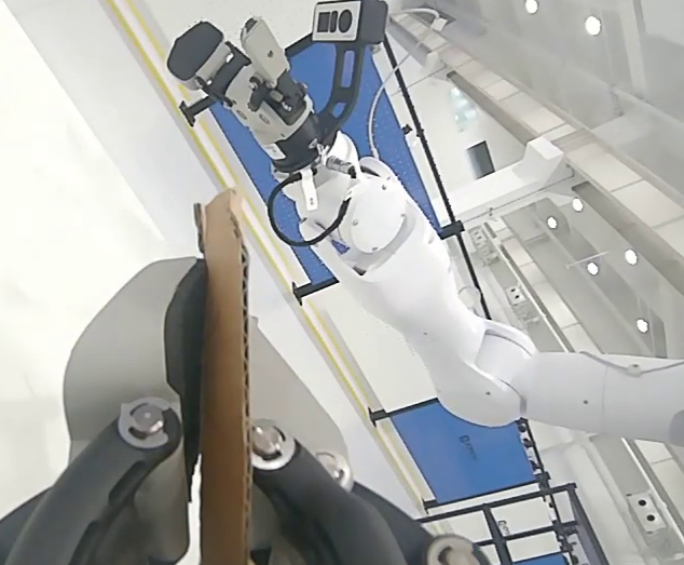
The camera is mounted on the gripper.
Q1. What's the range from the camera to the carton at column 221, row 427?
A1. Depth: 9.5 centimeters.

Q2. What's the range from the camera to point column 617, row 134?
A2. Depth: 643.1 centimeters.

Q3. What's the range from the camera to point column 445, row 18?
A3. Depth: 755.9 centimeters.

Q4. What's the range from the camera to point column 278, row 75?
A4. Depth: 41.2 centimeters.

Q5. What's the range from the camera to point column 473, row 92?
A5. Depth: 712.0 centimeters.

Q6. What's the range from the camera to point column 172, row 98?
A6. Depth: 283.5 centimeters.

